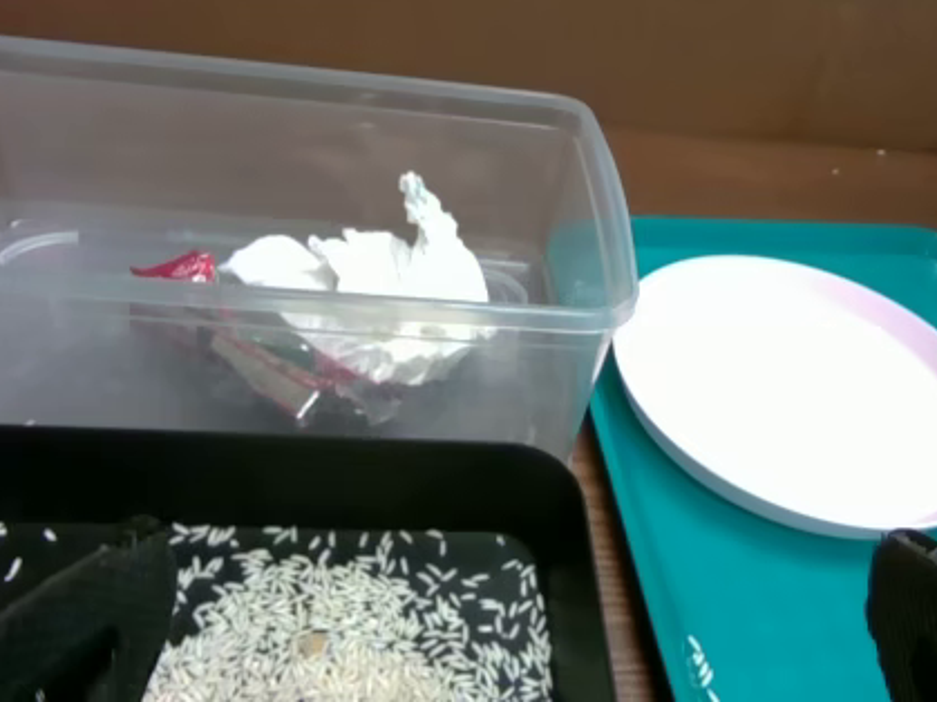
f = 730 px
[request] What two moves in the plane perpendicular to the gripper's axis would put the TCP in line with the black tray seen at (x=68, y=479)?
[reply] You'd move 16 cm left and 9 cm down.
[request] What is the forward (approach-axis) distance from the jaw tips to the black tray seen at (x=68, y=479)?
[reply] About 12 cm.
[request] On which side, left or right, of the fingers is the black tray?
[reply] Going by the photo, left.
